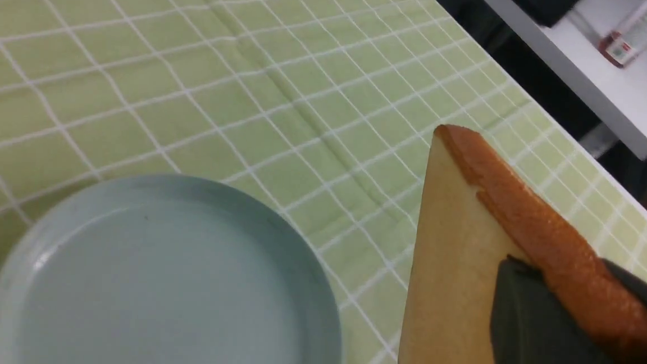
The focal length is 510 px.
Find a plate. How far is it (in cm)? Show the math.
Position in the image: (160, 274)
Edge pixels: (2, 269), (322, 269)
Size in the image = 322 - 2 = 320 px
Actual size: about 17.5 cm
Depth = focal length * actual size / size in the image = 510 * 17.5 / 320 = 27.9 cm
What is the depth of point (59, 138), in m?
0.324
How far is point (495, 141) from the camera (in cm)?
56.7
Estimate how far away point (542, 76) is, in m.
0.903
